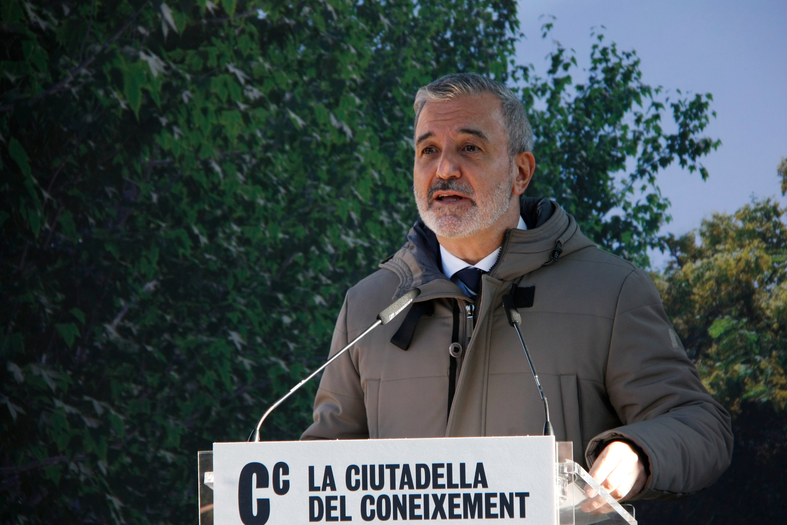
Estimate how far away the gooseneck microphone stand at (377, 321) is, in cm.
515.2
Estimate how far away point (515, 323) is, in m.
5.179
